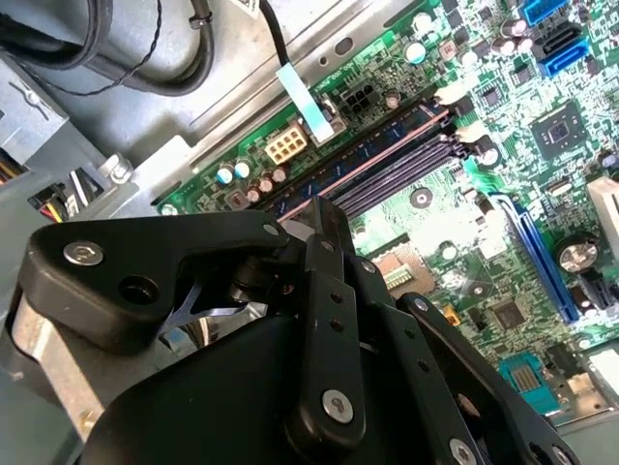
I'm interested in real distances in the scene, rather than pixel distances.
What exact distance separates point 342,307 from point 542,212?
17.3 centimetres

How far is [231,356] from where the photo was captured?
0.071 meters

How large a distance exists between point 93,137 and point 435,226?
0.196 metres

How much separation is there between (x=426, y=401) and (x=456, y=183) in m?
0.154

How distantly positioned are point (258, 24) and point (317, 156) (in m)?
0.068

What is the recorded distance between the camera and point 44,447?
0.661 feet

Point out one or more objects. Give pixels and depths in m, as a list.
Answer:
- ram [372, 156]: 0.163 m

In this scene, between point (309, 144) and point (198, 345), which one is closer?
point (309, 144)

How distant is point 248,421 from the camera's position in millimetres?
60

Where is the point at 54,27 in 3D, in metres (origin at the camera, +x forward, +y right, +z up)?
(0.179, -0.120, 0.096)

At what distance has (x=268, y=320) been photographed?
8.5 cm

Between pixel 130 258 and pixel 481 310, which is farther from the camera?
pixel 481 310

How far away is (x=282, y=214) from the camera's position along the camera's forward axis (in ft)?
0.579

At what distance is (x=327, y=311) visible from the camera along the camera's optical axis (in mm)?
85

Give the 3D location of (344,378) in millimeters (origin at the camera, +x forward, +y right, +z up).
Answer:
(69, 7, -26)

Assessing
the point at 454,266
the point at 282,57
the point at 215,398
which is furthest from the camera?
the point at 454,266

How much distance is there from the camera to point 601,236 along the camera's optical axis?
215 millimetres

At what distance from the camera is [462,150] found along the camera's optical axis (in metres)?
0.178
